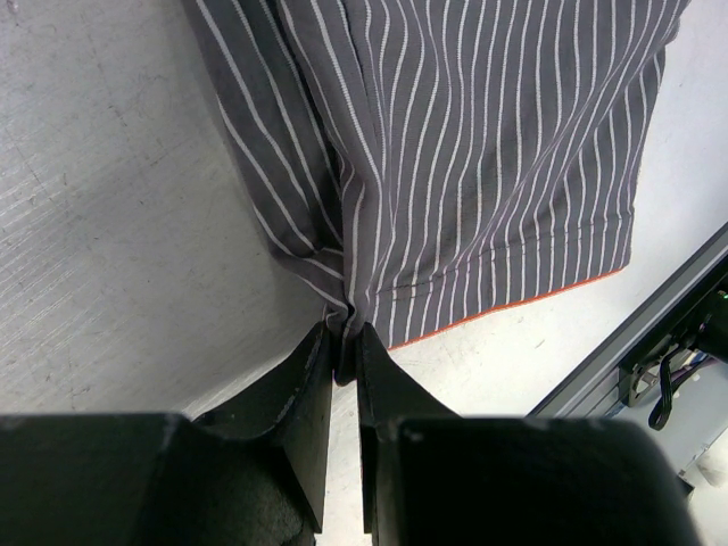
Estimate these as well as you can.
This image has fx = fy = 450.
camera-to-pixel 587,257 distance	209 millimeters.
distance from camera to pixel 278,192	122 millimeters.
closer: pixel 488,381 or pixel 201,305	Pixel 201,305.
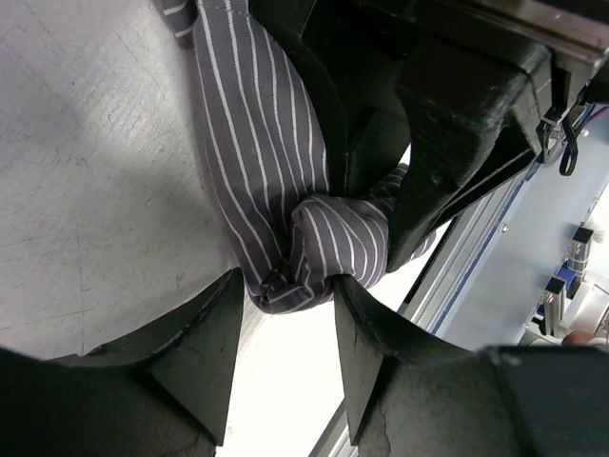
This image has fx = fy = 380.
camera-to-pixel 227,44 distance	112 millimeters.
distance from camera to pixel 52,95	96 millimeters.
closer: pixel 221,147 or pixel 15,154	Pixel 15,154.
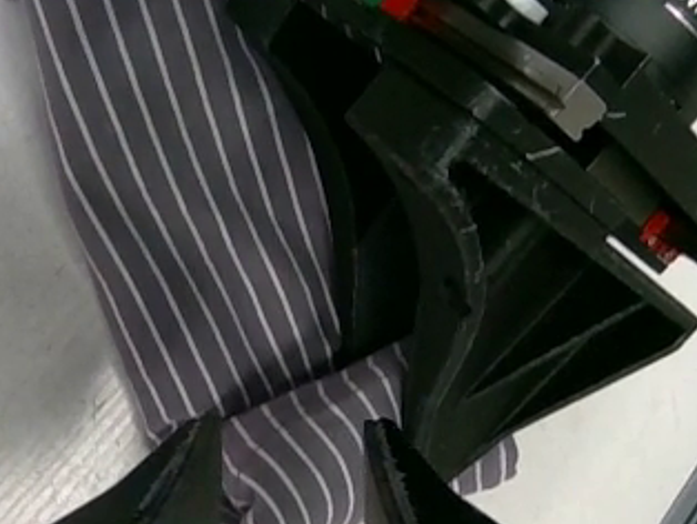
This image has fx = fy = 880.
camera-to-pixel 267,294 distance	216 millimeters.
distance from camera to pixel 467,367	193 millimeters.
